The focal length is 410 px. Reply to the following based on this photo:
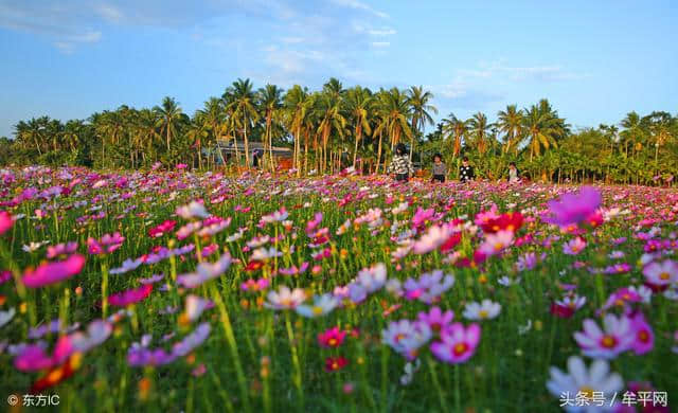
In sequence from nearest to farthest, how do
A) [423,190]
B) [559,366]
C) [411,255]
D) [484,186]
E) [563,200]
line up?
[563,200] → [559,366] → [411,255] → [423,190] → [484,186]

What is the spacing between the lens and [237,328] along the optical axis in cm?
134

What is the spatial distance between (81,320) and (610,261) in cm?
211

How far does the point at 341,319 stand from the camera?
1.45 metres

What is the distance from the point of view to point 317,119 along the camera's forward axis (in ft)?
122

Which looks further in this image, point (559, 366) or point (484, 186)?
point (484, 186)

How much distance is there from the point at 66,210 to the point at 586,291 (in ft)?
10.3

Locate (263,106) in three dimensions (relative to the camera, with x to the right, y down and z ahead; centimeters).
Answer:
(-707, -934, 3791)

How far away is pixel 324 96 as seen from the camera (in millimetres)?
36750

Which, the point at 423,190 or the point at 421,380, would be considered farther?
the point at 423,190

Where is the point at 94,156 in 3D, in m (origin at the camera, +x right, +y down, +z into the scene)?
(-30.74, -6.33, 51.16)

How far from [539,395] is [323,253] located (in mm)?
835

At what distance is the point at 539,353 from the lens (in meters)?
1.00

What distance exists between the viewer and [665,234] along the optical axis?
5.74 ft

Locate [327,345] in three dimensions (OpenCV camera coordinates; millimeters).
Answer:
(-27, 332, 968)

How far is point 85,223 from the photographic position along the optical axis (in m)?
2.35

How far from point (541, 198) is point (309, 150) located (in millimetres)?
36931

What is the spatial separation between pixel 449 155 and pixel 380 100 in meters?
8.59

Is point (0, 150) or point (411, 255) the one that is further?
point (0, 150)

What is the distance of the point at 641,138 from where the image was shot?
124 feet

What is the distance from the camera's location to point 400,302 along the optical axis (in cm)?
136

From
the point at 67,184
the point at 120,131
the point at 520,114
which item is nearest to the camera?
the point at 67,184

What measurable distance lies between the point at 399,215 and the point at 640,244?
1.27 metres
